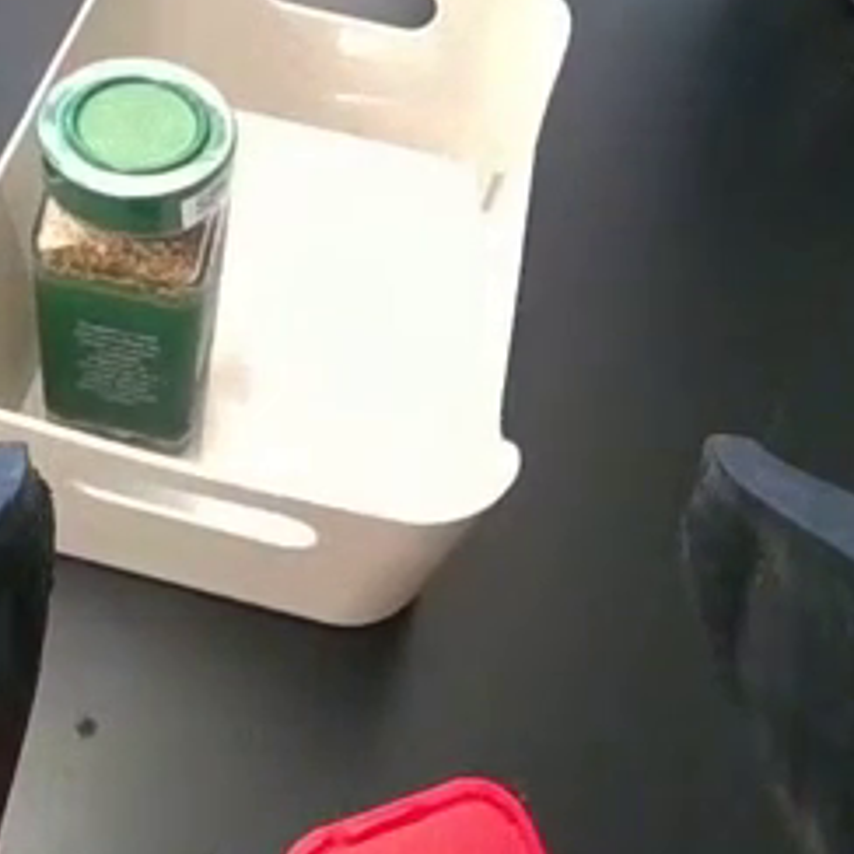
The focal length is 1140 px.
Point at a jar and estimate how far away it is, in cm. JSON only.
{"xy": [124, 246], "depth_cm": 25.6}
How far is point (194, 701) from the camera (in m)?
0.293
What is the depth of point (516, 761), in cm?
29.1
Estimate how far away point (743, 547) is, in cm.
9.4
